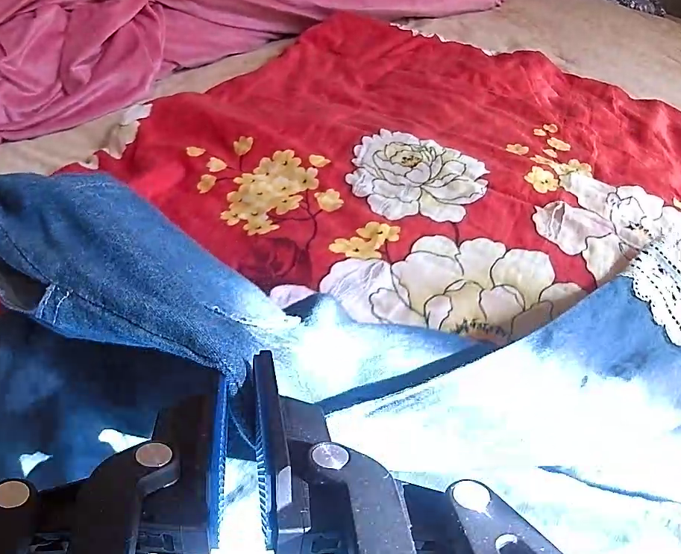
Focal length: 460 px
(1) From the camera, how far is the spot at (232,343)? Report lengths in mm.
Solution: About 127 mm.
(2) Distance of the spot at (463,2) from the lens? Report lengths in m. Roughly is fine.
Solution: Looks like 0.82 m.
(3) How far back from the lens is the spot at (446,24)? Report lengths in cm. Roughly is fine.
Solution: It's 76 cm away.
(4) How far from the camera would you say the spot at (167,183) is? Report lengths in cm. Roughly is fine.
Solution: The camera is 35 cm from the spot at (167,183).
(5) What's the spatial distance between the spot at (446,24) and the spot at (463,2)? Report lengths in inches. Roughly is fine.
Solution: Just about 5 in.
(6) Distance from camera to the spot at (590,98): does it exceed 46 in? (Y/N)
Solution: N
